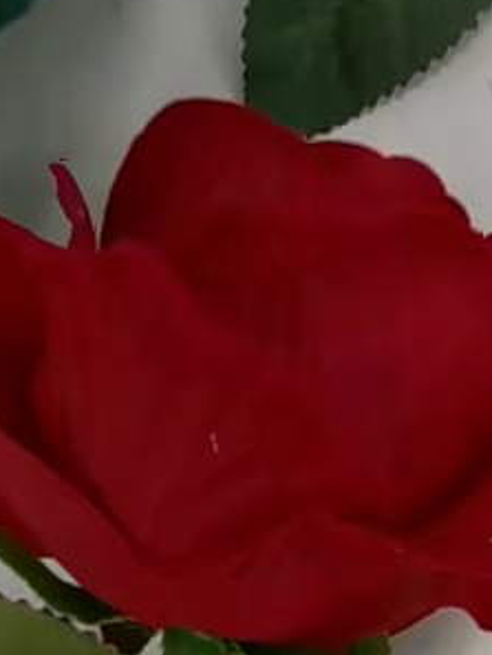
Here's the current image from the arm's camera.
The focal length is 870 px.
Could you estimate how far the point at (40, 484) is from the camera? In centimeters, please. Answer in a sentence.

From the lens, the point at (40, 484) is about 9.8 centimeters away.

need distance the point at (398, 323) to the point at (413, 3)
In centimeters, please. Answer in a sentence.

The direct distance between the point at (398, 323) and the point at (413, 3) works out to 8.1 centimeters.

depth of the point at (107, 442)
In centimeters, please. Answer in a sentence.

The estimated depth of the point at (107, 442) from the camera is 9.4 centimeters.

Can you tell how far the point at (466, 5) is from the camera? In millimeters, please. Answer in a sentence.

Along the camera's viewing axis, the point at (466, 5) is 151 millimeters out.

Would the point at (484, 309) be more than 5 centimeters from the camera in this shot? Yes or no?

Yes.

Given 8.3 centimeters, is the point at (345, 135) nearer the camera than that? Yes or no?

No.

